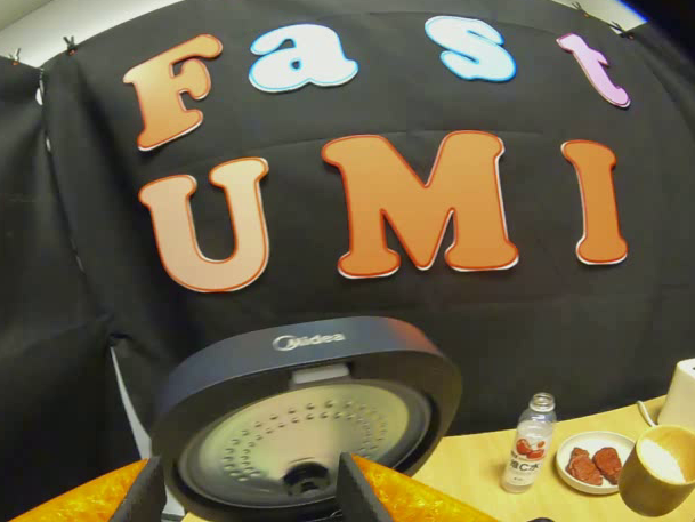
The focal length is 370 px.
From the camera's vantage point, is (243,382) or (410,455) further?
(410,455)

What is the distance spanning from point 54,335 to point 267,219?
0.605 metres

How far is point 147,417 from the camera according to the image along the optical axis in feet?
2.921

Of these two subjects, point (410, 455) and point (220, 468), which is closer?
point (220, 468)

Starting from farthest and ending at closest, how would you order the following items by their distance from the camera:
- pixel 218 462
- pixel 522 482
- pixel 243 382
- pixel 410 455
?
1. pixel 522 482
2. pixel 410 455
3. pixel 218 462
4. pixel 243 382

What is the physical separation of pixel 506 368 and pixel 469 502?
33.9cm

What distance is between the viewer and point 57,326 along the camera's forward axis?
66.2cm

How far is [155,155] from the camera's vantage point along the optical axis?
2.601 ft

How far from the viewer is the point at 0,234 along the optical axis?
0.542 metres

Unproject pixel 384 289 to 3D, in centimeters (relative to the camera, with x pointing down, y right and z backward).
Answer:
(6.4, 7.6, -74.9)

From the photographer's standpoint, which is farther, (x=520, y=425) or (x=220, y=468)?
(x=520, y=425)

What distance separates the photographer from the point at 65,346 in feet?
2.190

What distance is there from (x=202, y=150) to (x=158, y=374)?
718 millimetres

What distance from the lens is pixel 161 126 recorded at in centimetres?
77.8

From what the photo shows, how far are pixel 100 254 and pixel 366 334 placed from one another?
92.1 cm

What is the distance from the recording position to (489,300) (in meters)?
0.720

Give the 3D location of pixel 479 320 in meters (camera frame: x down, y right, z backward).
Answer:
(0.126, 0.284, -0.727)

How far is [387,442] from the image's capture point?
27.4 centimetres

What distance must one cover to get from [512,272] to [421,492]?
68.8 centimetres

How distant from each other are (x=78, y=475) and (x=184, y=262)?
2.310 ft

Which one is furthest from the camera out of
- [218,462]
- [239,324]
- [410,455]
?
[239,324]

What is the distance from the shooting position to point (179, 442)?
0.187m

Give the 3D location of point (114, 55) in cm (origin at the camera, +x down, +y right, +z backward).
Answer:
(-74.7, -59.8, -76.5)
